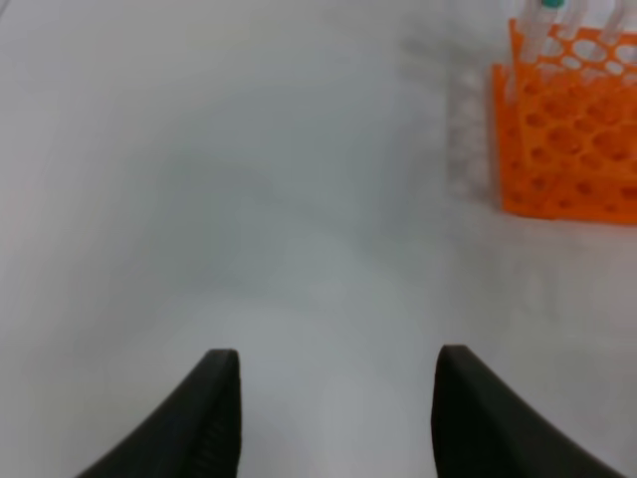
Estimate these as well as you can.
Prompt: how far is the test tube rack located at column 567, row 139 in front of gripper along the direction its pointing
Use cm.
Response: 33.1 cm.

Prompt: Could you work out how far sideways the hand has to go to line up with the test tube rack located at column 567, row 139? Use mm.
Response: 174 mm to the right.

